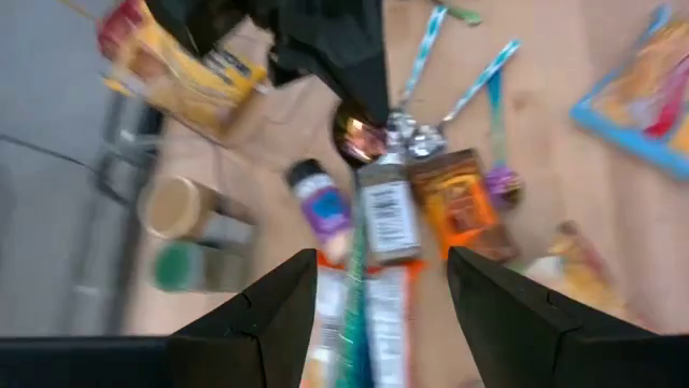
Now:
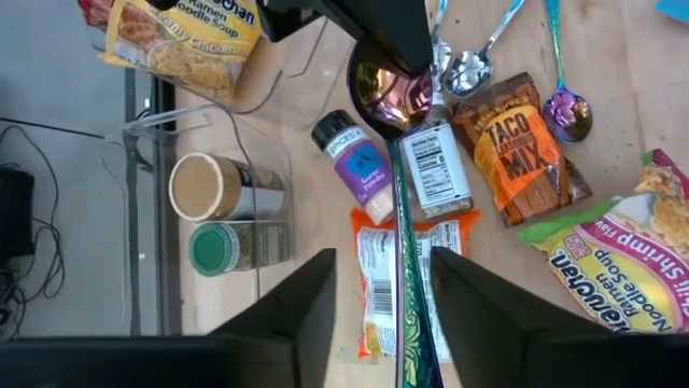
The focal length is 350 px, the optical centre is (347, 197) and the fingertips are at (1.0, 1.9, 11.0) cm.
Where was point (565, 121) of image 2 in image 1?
[502, 191]
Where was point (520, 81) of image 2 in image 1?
[468, 155]
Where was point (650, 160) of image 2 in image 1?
[563, 229]
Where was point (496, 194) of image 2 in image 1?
[442, 246]
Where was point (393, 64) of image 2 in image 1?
[363, 118]
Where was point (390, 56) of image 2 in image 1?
[362, 112]
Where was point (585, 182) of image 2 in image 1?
[515, 244]
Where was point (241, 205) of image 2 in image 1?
[212, 230]
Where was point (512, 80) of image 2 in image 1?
[462, 153]
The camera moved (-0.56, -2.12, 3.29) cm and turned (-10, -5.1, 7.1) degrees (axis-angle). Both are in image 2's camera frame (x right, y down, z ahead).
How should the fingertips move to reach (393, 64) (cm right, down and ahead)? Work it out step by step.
Same point in image 1: (363, 118)
Lens distortion: small
Corrected for the turn = (363, 118) rotated by (10, 5.1, -7.1) degrees = (382, 46)
Disparity in y = 46 - 64 = -18 px
Pixels from centre = 46 - 197 = -151 px
Depth = (focal length * move down - pixels from centre * move ahead) / disparity = (350 * (-2.12) - (-151) * 3.29) / (-18) = (-742 - (-496.79)) / (-18) = -245.21 / (-18) = 13.6 cm
Right of the camera = (x - centre x) * depth / focal length = (393 - 347) * 13.6 / 350 = 1.8 cm
Down from the camera = (y - centre y) * depth / focal length = (64 - 197) * 13.6 / 350 = -5.2 cm
Offset = (right, down, depth) - fingertips = (1.8, -5.2, 13.6) - (1.0, 1.9, 11.0) = (0.8, -7.1, 2.6) cm
Between the fingers? no
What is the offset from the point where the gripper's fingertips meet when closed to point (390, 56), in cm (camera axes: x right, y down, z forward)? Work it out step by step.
Same point in image 1: (362, 112)
Lens distortion: small
Corrected for the turn = (362, 112) rotated by (10, 5.1, -7.1) degrees = (380, 40)
Disparity in y = 40 - 56 = -16 px
Pixels from centre = 40 - 197 = -157 px
Depth = (focal length * move down - pixels from centre * move ahead) / disparity = (350 * (-2.12) - (-157) * 3.29) / (-16) = (-742 - (-516.53)) / (-16) = -225.47 / (-16) = 14.1 cm
Right of the camera = (x - centre x) * depth / focal length = (390 - 347) * 14.1 / 350 = 1.7 cm
Down from the camera = (y - centre y) * depth / focal length = (56 - 197) * 14.1 / 350 = -5.7 cm
Offset = (right, down, depth) - fingertips = (1.7, -5.7, 14.1) - (1.0, 1.9, 11.0) = (0.7, -7.6, 3.1) cm
Between the fingers? no
